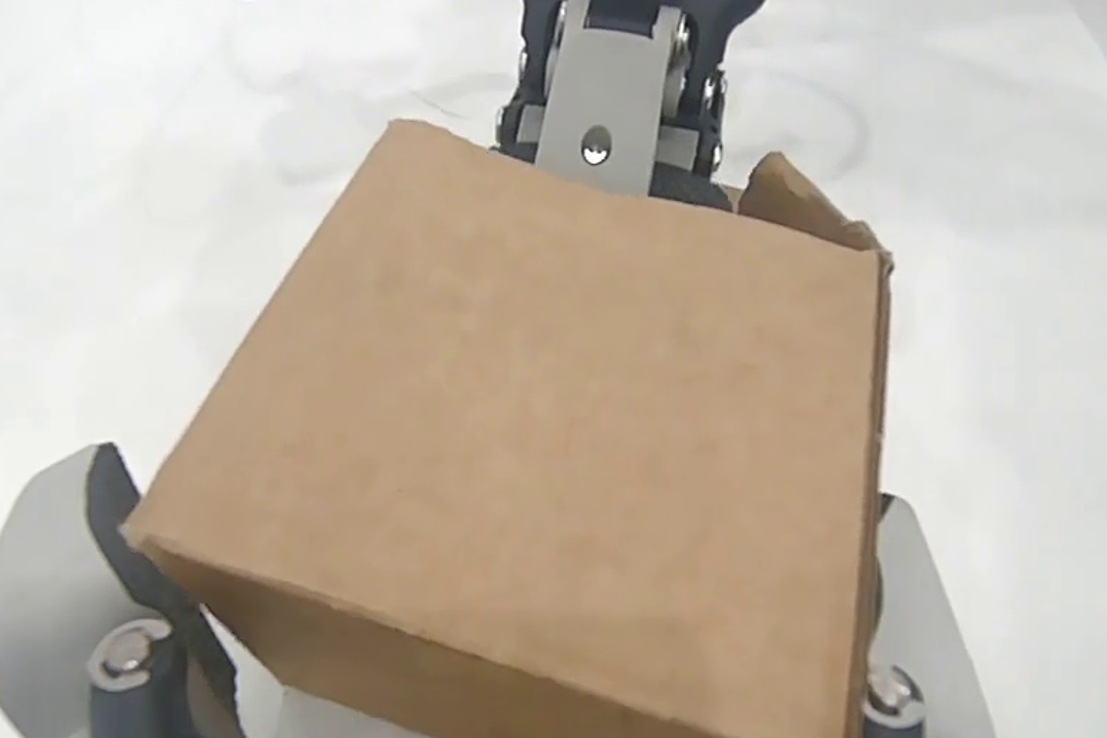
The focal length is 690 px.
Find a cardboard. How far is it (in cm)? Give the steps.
Location: (533, 483)
Edges: (184, 433), (877, 496)
Span in the image = sqrt((877 - 184)^2 + (496 - 433)^2) = 696 px
True span: about 8.6 cm
Depth = focal length * true span / span in the image = 690 * 8.6 / 696 = 8.5 cm
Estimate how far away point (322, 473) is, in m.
0.081
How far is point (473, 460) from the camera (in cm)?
8.2
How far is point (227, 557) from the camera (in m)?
0.077
